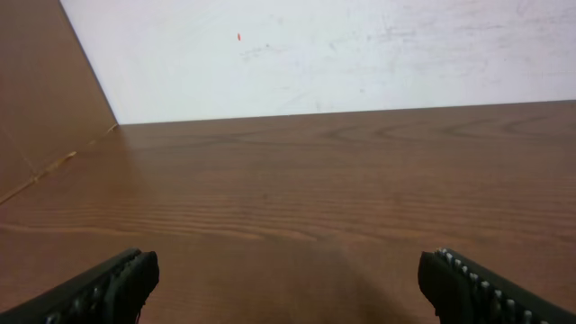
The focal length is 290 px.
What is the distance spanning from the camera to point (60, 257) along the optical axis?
13.88 inches

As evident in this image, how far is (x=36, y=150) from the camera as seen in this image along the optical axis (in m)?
0.53

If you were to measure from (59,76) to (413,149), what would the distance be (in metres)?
0.68

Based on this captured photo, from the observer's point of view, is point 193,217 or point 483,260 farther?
point 193,217

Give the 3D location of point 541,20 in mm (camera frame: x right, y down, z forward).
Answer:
(413, -234, 476)

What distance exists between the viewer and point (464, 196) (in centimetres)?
35.6

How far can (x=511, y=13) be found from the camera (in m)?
0.48

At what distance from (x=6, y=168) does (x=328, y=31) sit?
606mm

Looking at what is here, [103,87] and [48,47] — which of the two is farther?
[103,87]

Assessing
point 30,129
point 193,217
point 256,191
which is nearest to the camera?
point 193,217

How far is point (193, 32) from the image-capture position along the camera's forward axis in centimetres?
57.3

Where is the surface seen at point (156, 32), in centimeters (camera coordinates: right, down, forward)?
(-27.0, -26.1, 58.4)

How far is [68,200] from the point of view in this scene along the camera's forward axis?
0.46 m

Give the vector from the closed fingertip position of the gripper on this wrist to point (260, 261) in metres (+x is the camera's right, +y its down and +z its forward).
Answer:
(-0.031, 0.072, 0.217)

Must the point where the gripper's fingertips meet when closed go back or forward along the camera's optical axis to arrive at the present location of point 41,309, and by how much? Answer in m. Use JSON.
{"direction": "back", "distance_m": 0.037}

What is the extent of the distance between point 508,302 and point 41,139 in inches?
27.83

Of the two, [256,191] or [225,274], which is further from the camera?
[256,191]

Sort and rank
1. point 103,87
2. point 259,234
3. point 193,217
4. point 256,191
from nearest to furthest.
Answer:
point 259,234
point 193,217
point 256,191
point 103,87

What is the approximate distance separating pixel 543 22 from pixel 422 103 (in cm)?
21.6

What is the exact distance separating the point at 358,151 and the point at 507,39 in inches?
12.87

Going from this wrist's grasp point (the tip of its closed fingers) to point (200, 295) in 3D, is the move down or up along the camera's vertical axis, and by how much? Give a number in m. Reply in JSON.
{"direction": "down", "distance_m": 0.097}

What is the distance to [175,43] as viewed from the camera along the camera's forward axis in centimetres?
59.0

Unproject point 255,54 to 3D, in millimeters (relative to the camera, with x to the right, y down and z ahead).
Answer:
(-69, -214, 577)

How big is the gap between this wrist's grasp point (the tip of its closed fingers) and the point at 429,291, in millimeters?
50

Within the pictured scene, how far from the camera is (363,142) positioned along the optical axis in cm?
49.8

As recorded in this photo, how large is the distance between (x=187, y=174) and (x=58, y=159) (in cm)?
30.3

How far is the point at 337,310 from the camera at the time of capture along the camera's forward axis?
25.5 cm
